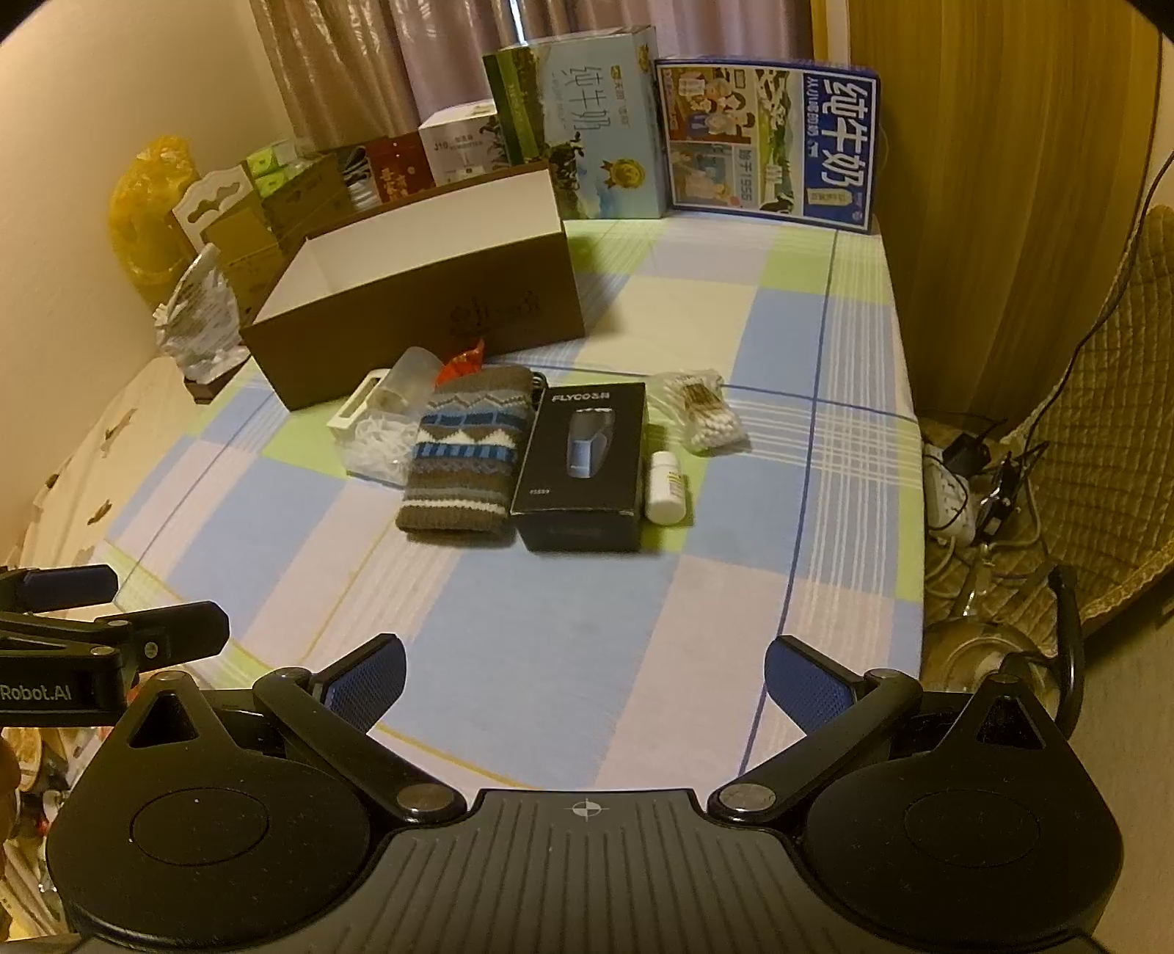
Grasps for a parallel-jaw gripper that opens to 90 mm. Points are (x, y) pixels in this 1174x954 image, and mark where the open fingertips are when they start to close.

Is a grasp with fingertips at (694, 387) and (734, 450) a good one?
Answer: Yes

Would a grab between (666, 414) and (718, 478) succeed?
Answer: No

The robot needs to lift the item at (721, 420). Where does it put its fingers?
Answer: [[664, 432], [753, 420]]

